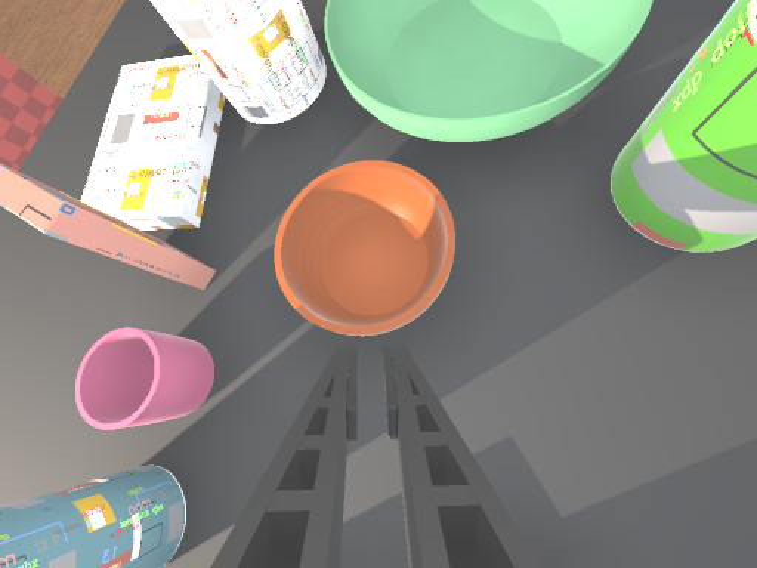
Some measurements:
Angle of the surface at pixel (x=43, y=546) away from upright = 0 deg
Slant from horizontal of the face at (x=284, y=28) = 90 deg
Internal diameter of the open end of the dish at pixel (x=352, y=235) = 8.5 cm
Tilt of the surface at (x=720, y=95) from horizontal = 90 deg
